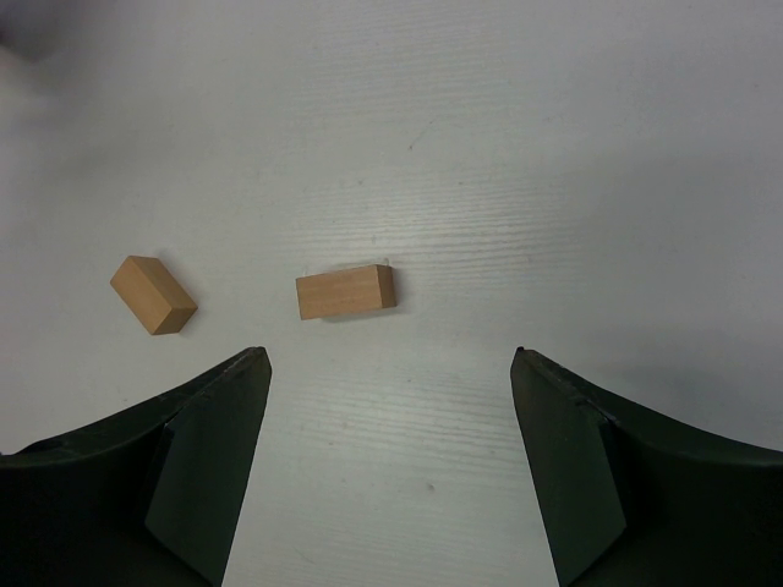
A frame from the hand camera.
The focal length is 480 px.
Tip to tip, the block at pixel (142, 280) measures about 5.5 centimetres.
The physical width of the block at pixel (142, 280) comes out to 3.3 centimetres.
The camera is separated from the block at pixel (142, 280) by 30.7 centimetres.
